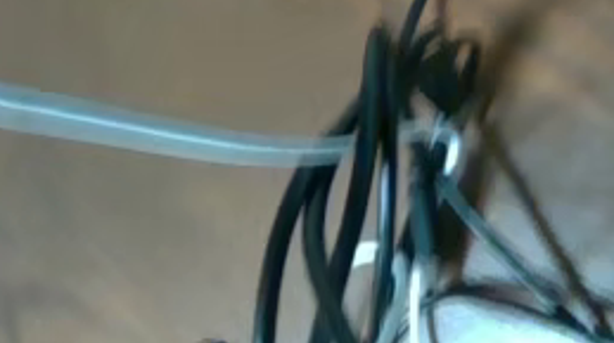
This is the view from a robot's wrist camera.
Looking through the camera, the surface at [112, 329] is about 15.3 in away.
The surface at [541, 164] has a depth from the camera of 9.7 in.
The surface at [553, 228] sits 9.6 in from the camera.
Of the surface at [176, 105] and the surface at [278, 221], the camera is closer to the surface at [278, 221].
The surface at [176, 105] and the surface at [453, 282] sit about 6.3 in from each other.
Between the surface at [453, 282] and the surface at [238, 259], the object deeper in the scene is the surface at [238, 259].
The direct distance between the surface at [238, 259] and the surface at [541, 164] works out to 5.6 in.
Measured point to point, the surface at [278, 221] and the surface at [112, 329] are 5.1 in apart.
